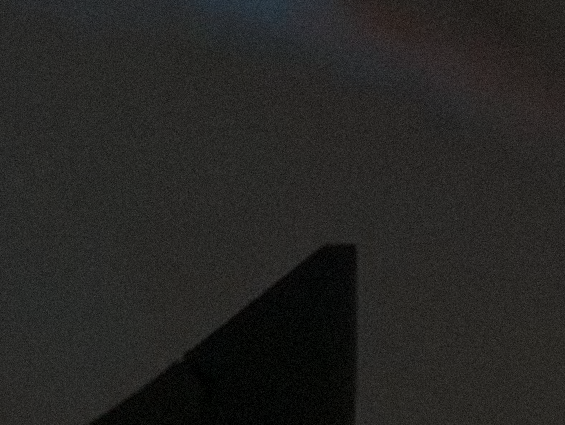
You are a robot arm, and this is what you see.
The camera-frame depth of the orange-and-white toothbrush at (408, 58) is 17.4 cm.
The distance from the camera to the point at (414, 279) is 18.9 cm.
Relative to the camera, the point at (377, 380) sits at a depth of 19.9 cm.
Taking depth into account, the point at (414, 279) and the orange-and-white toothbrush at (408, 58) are 4.5 cm apart.
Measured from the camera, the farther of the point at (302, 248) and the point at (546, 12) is the point at (302, 248).
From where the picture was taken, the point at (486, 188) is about 17.9 cm away.
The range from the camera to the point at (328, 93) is 18.1 cm.
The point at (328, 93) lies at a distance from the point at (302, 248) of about 3.3 cm.
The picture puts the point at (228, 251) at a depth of 19.7 cm.
